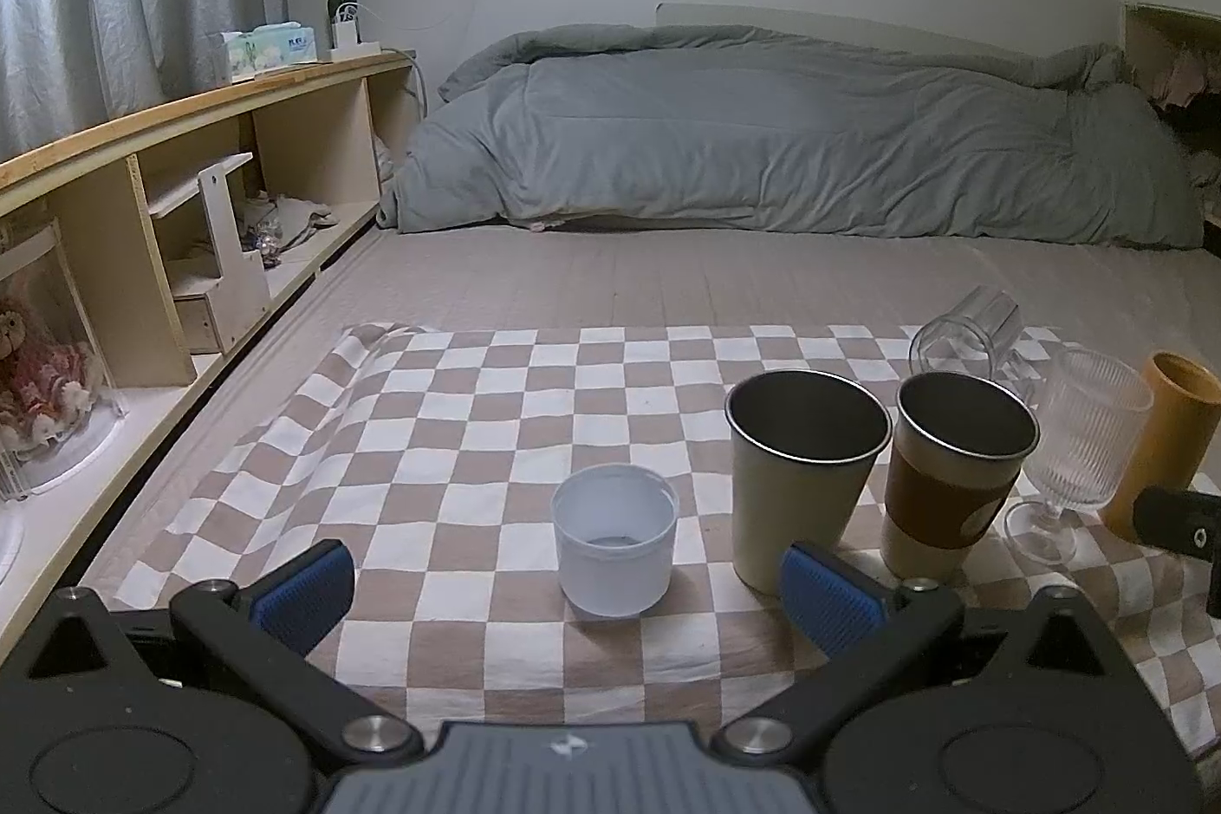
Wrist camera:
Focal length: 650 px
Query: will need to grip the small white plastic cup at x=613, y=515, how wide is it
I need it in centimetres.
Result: 6
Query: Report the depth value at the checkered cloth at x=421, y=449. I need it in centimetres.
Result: 46
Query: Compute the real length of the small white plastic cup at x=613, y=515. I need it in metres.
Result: 0.08
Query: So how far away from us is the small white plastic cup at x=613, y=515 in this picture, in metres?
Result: 0.36
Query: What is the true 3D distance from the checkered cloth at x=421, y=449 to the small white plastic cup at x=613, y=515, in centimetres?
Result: 17
